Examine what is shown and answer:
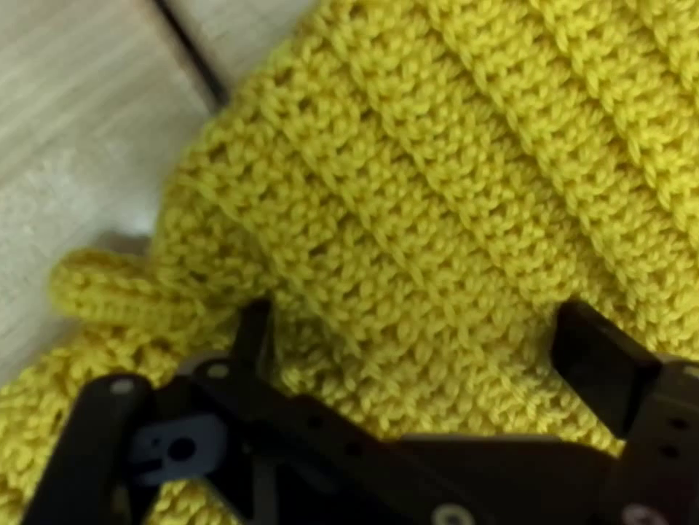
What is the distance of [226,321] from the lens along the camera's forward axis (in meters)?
0.146

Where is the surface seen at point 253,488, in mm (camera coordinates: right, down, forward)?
(-18, 43, 101)

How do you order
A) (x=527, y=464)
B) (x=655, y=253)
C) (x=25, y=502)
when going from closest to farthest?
1. (x=527, y=464)
2. (x=25, y=502)
3. (x=655, y=253)

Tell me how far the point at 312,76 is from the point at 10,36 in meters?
0.081

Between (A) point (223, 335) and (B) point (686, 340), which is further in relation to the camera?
(B) point (686, 340)

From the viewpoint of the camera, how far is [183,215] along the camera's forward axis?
14.0 centimetres

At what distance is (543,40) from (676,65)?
0.038 meters

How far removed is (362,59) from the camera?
140 mm

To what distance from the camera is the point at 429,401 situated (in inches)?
6.07

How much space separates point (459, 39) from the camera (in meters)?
0.144

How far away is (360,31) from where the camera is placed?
13.9 centimetres

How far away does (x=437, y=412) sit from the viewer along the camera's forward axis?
0.155 metres

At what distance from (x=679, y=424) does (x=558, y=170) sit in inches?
3.10

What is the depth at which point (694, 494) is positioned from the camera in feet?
0.247

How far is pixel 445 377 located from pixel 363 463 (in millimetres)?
78

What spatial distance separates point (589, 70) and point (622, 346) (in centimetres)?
7.5

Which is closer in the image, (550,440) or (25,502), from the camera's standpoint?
(550,440)

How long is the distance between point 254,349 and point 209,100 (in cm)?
7.2

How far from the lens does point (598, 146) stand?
0.501 feet

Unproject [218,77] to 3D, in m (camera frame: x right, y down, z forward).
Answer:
(-0.037, -0.052, 0.148)

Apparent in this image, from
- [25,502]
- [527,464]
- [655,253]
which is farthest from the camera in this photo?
[655,253]

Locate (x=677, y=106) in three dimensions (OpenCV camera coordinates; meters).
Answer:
(0.092, -0.044, 0.156)

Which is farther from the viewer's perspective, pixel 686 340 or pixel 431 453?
pixel 686 340
